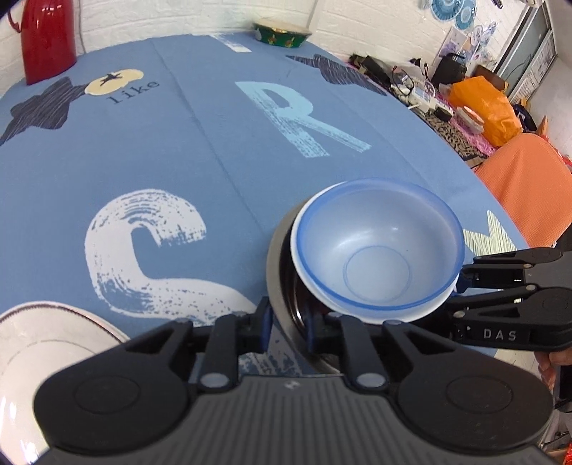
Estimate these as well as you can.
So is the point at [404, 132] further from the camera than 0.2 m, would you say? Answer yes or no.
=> Yes.
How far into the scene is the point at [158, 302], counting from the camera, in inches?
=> 6.3 in.
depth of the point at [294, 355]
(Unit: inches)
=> 6.5 in.
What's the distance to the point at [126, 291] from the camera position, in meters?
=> 0.156 m.
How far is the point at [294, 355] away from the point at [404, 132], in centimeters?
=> 40.4 cm.
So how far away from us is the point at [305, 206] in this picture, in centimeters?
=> 16.6 cm.
